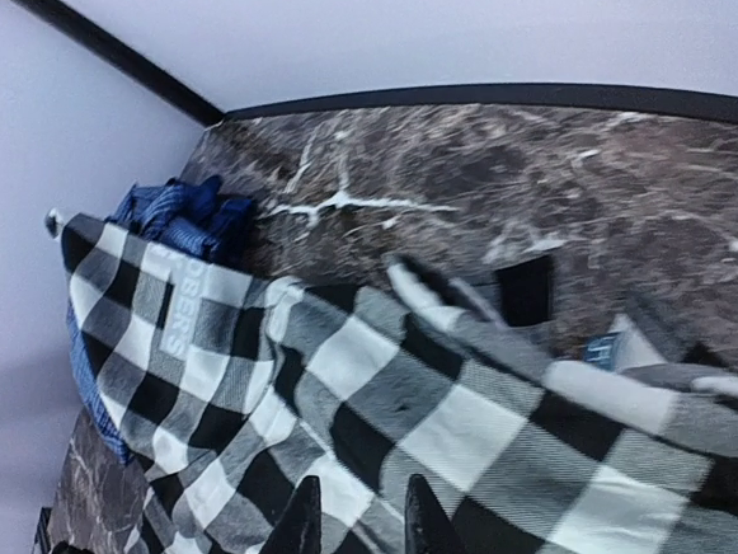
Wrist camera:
The surface at [163, 69] lies at roughly 0.520 meters from the camera.
The surface at [653, 231] lies at a distance from the surface at [290, 428] of about 0.227 meters.
Along the camera's viewing axis, the surface at [358, 370] is 0.224 meters out.
The real-world distance between the surface at [163, 69] and the surface at [358, 370] is approximately 0.535 meters.
Between the surface at [328, 51] and the surface at [578, 506], the more distant from the lens is the surface at [328, 51].
The distance between the camera and the surface at [412, 60] comes out to 0.307 meters.
The distance from the camera to the surface at [290, 428] is 0.252 meters.
The estimated depth of the surface at [653, 231] from the camera is 0.171 meters.
